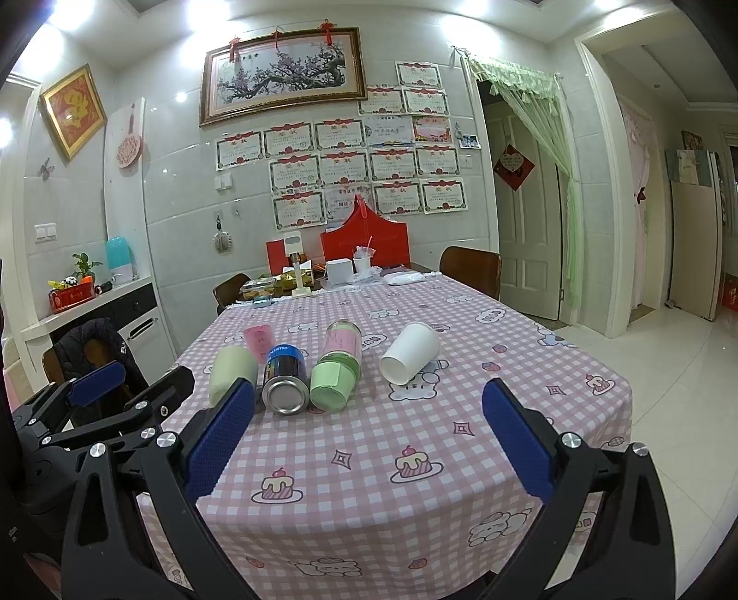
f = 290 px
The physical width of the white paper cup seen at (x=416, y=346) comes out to 2.3 in.
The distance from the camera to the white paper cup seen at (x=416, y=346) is 16.2 in.
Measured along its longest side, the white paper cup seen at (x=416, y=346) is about 4.1 in.
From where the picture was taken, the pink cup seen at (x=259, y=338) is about 20.0 in away.
